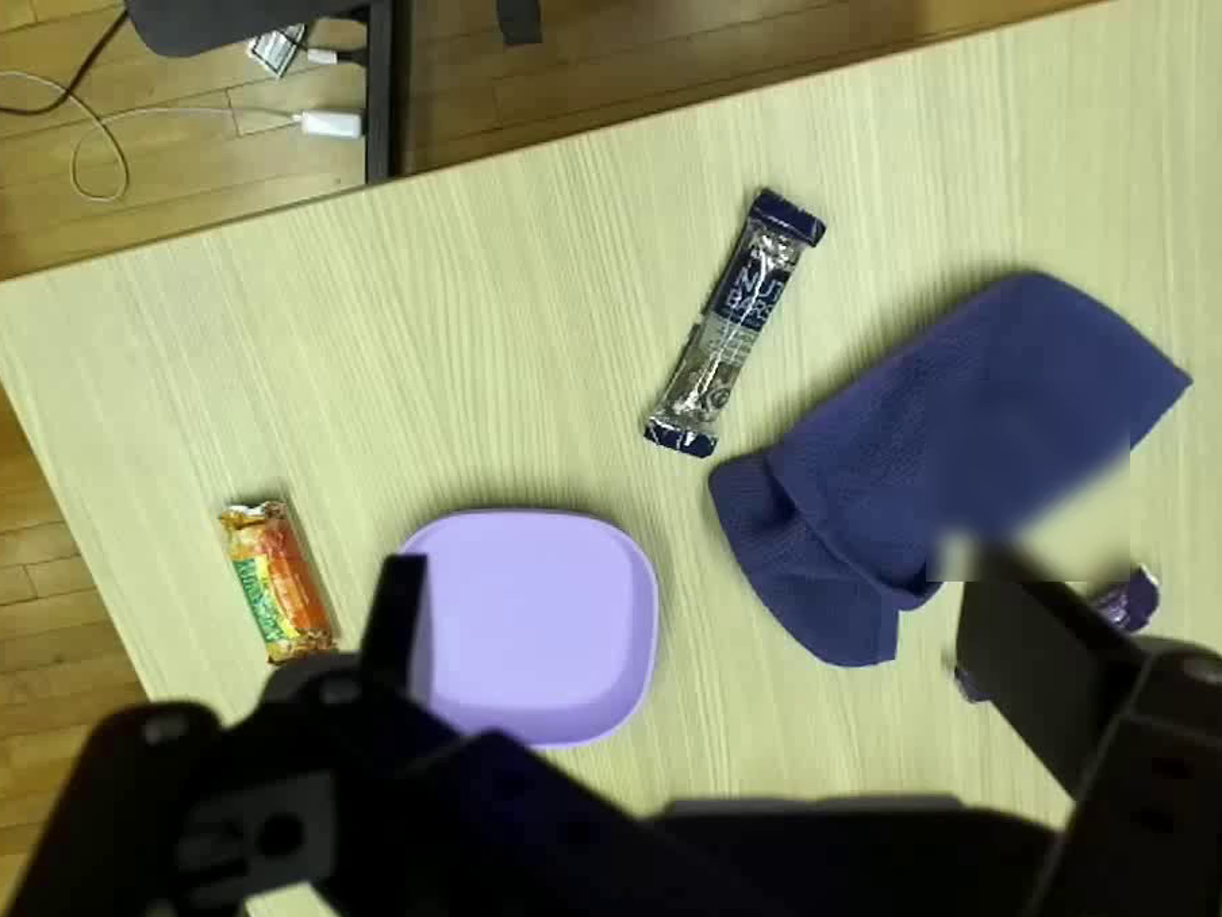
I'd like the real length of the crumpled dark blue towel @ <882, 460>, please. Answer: Roughly 27.5 cm.
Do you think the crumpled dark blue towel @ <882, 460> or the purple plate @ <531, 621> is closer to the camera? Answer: The crumpled dark blue towel.
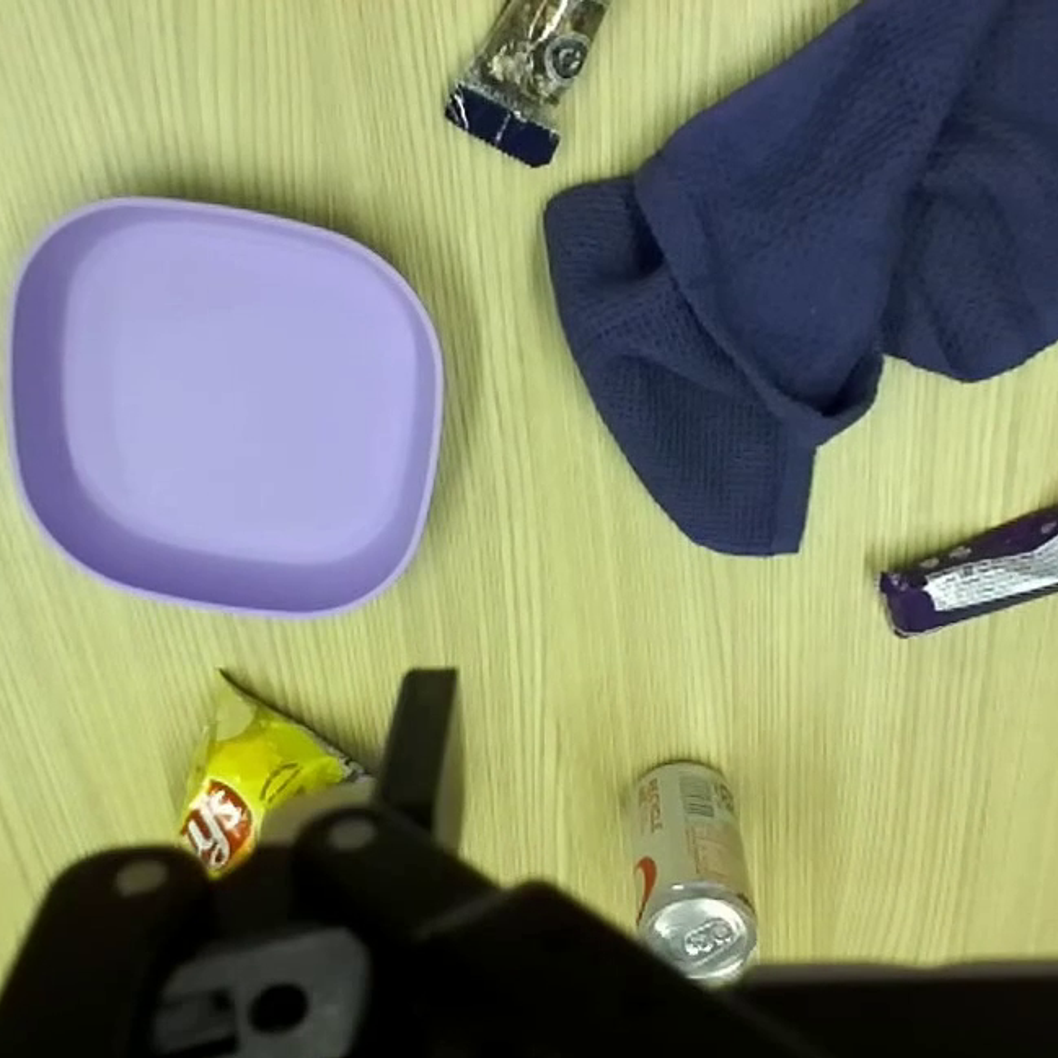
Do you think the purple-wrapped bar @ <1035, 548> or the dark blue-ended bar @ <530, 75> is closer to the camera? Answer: The dark blue-ended bar.
